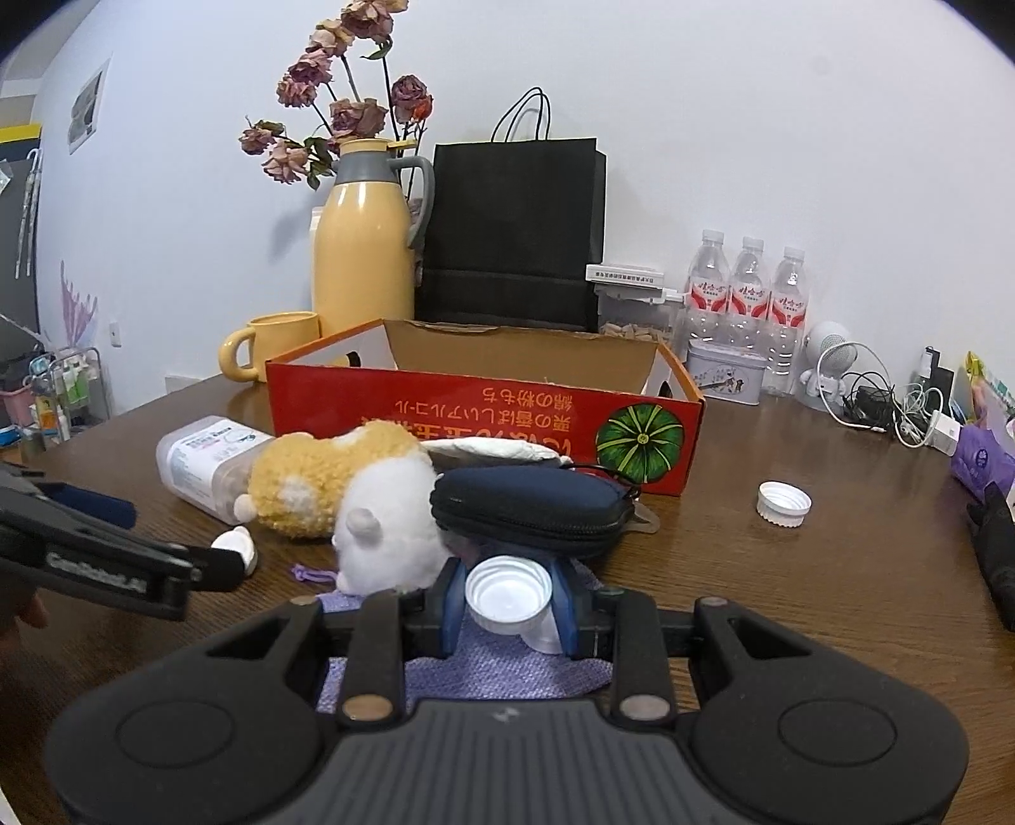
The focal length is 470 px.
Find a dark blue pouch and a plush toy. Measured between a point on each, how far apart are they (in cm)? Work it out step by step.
Dark blue pouch: pixel (565, 511), depth ≈ 14.8 cm
Plush toy: pixel (301, 476), depth ≈ 22.2 cm
Offset in the image plane ≈ 12.2 cm
Depth offset = 22.2 - 14.8 = 7.4 cm
Total distance = √(offset in the image plane² + depth offset²) = √(12.2² + 7.4²) = 14.3 cm
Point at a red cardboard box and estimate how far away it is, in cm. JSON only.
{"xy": [611, 402], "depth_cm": 29.3}
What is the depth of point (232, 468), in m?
0.239
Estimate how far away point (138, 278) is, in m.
1.042
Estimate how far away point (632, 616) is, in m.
0.086
